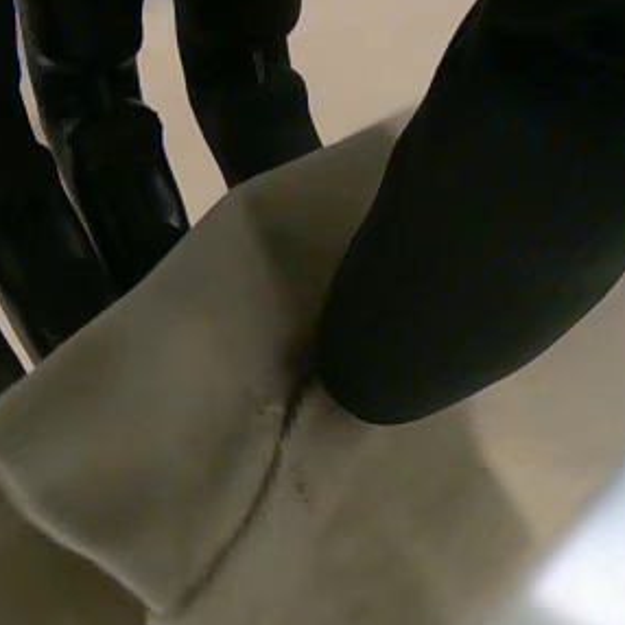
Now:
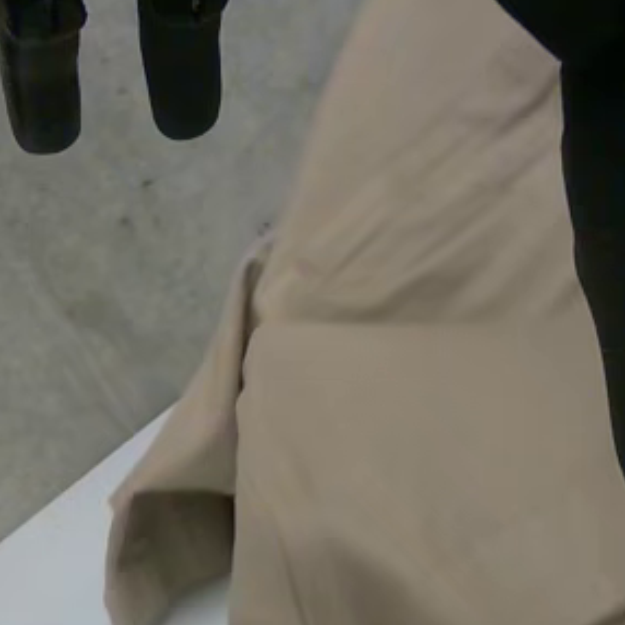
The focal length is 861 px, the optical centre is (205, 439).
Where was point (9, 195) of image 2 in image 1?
out of view
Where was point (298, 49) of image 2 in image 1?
out of view
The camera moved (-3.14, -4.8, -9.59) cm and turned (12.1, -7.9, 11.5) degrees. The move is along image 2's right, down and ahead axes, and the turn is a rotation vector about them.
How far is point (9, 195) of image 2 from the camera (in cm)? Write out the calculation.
In image 1: out of view, so can't triangulate
Estimated depth ≈ 68.3 cm
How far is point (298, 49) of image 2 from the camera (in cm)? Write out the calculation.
In image 1: out of view, so can't triangulate
Estimated depth ≈ 77.2 cm
